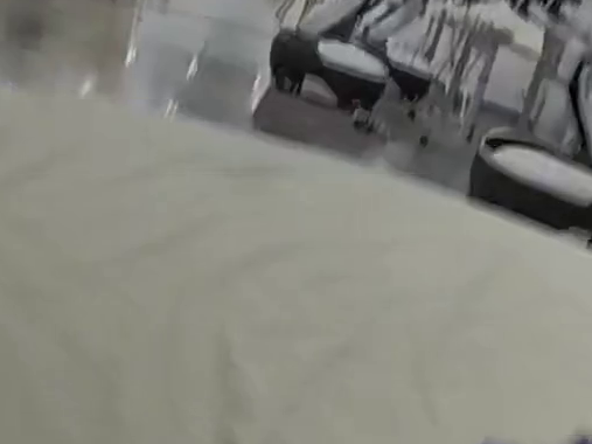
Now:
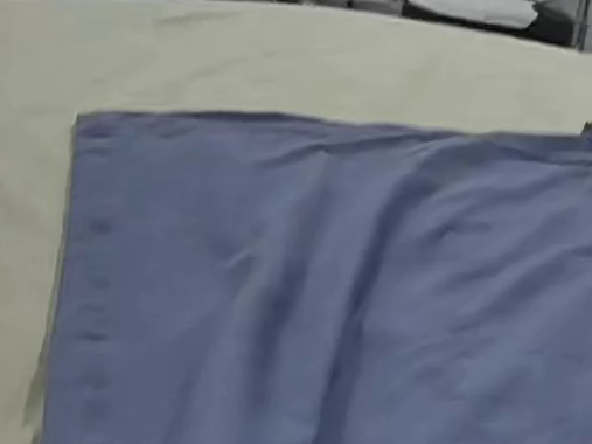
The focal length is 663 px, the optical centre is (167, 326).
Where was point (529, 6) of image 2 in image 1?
out of view
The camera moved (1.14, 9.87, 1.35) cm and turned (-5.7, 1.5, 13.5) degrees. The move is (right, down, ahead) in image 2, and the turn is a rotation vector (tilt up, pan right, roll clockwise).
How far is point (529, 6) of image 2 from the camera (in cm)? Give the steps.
In image 1: out of view, so can't triangulate
Depth by eye ≈ 226.2 cm
